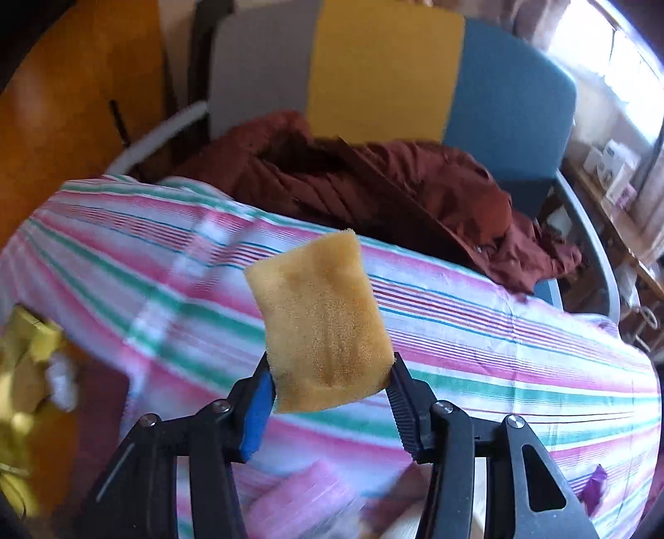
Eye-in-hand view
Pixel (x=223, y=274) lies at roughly 23 cm from the camera.
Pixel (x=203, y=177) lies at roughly 36 cm from the camera.
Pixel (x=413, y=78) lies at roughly 45 cm from the camera.
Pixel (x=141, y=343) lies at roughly 19 cm from the camera.
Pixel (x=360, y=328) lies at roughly 10 cm from the camera.
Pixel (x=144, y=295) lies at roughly 21 cm from the camera.
